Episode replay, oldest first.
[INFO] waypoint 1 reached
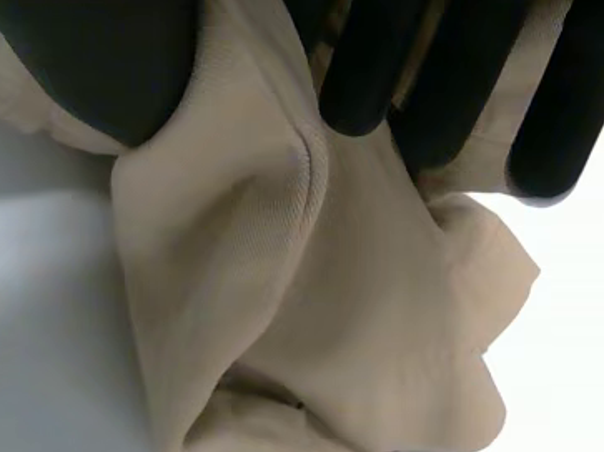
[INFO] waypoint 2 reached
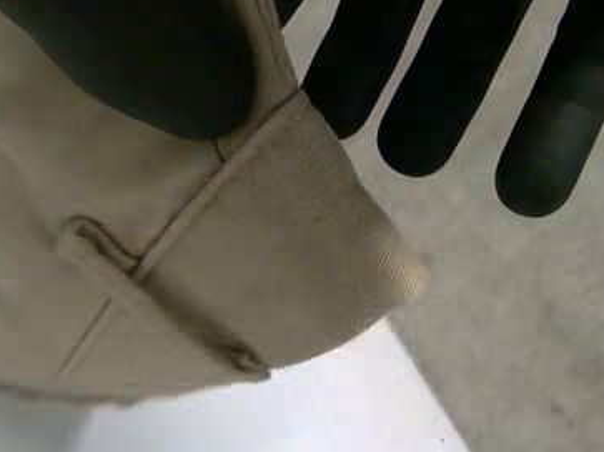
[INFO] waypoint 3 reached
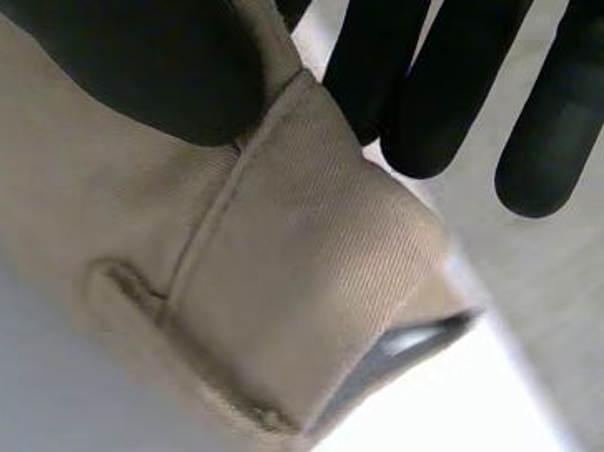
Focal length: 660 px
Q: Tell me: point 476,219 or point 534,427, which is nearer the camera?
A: Point 534,427.
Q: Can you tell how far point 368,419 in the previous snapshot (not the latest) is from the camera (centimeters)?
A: 59.5 cm.
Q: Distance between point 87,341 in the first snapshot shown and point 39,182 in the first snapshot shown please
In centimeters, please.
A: 4.5 cm.
